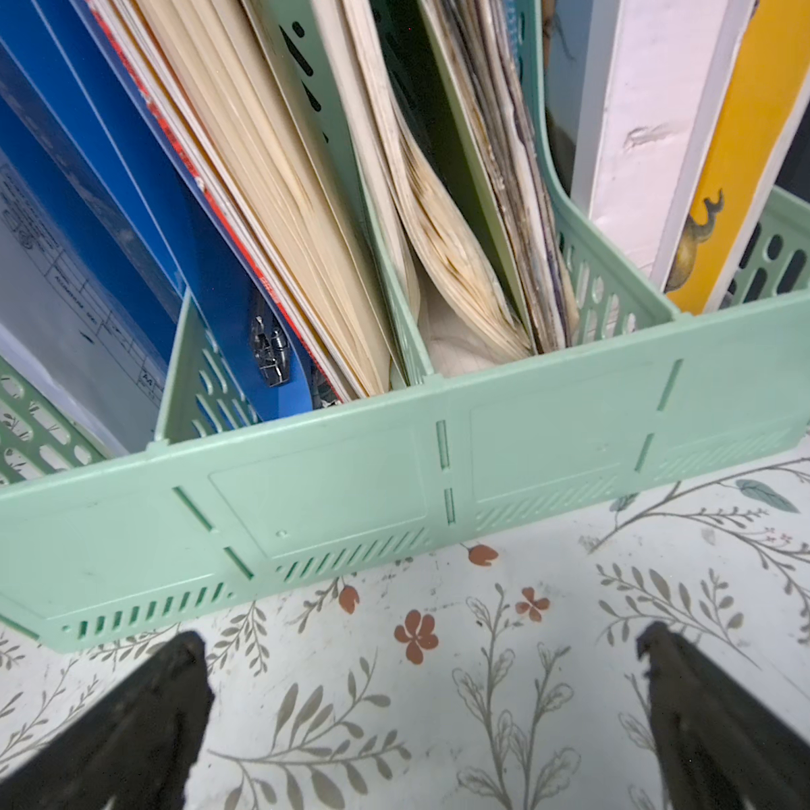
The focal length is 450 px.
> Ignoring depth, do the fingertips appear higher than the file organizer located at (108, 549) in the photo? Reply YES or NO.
NO.
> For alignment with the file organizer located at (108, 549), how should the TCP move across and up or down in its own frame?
Left 0.109 meters / down 0.022 meters.
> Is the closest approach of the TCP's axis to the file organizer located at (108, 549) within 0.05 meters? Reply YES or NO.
NO.
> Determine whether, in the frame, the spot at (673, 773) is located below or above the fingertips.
Below.
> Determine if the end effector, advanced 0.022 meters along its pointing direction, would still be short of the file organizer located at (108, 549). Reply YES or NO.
YES.
